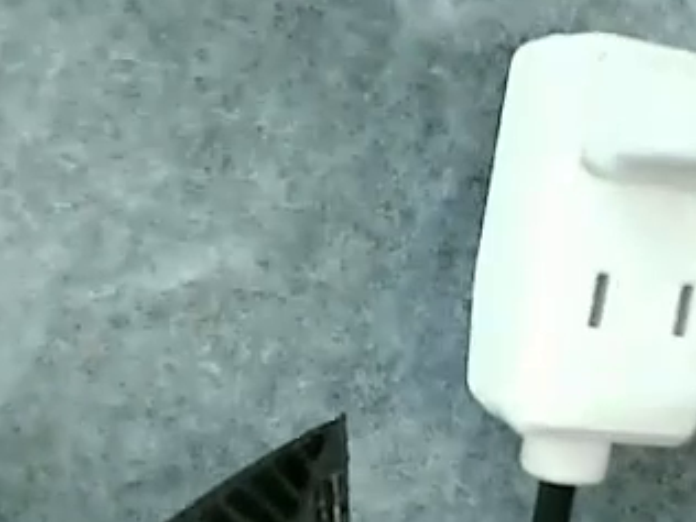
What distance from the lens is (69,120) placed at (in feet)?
0.516

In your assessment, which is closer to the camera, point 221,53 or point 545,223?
point 545,223

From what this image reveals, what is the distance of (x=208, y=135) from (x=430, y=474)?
62mm

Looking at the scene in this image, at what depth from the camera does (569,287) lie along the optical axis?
117 millimetres

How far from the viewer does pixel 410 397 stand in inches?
5.89

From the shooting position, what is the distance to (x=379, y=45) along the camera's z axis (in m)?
0.145

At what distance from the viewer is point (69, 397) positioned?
163 millimetres

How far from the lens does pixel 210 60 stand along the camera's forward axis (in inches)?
5.94

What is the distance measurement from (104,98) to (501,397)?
0.077 m

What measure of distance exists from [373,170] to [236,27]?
1.15 inches

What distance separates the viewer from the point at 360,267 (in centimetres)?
14.9

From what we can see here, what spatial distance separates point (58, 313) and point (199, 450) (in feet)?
0.103

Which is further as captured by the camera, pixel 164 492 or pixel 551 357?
pixel 164 492

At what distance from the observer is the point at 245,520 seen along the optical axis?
0.108m

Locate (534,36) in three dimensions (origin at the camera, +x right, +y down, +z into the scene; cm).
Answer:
(2.6, -3.1, 13.9)

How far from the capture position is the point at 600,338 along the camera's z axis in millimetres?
117

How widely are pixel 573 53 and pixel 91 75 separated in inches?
3.00

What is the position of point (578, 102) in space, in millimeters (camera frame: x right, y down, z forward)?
(27, -18, 115)

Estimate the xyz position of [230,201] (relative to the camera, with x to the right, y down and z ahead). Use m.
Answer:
(-0.018, -0.009, 0.153)

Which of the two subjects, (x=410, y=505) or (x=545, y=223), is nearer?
(x=545, y=223)

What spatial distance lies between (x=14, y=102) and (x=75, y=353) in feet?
0.132
